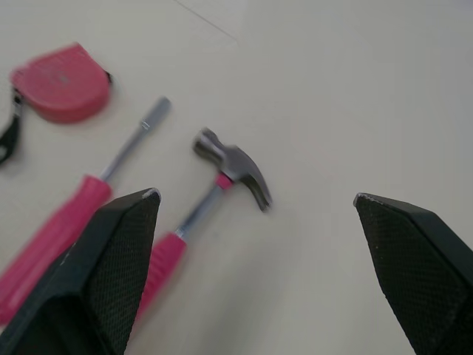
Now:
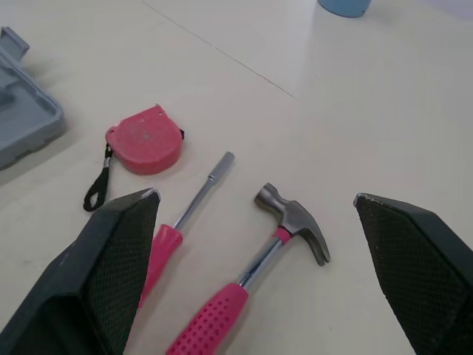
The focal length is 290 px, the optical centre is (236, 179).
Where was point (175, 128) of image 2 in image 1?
[100, 70]
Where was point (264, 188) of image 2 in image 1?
[203, 134]
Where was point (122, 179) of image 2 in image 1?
[37, 129]
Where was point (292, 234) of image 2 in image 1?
[233, 181]
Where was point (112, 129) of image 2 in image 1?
[20, 70]
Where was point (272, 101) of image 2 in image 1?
[213, 44]
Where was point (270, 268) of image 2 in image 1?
[210, 217]
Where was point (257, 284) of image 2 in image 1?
[197, 233]
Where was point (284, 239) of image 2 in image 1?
[225, 186]
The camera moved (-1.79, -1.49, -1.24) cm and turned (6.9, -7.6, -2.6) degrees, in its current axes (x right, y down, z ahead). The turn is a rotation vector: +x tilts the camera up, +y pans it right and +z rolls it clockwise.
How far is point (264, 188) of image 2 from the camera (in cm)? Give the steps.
Match in image 1: (203, 134)
Lens distortion: small
Corrected for the turn = (203, 134) rotated by (-6.9, 7.6, 2.6) degrees = (243, 169)
Shift in x = 243 - 264 = -21 px
Pixels from centre = 243 - 236 = 7 px
Depth = (focal length * move right - pixels from centre * move ahead) / shift = (290 * (-1.79) - 7 * (-1.24)) / (-21) = (-519.1 - (-8.68)) / (-21) = -510.42 / (-21) = 24.3 cm
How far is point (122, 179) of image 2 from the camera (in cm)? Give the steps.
Match in image 1: (37, 129)
Lens distortion: small
Corrected for the turn = (37, 129) rotated by (-6.9, 7.6, 2.6) degrees = (93, 159)
Shift in x = 93 - 122 = -29 px
Pixels from centre = 93 - 236 = -143 px
Depth = (focal length * move right - pixels from centre * move ahead) / shift = (290 * (-1.79) - (-143) * (-1.24)) / (-29) = (-519.1 - 177.32) / (-29) = -696.42 / (-29) = 24.0 cm
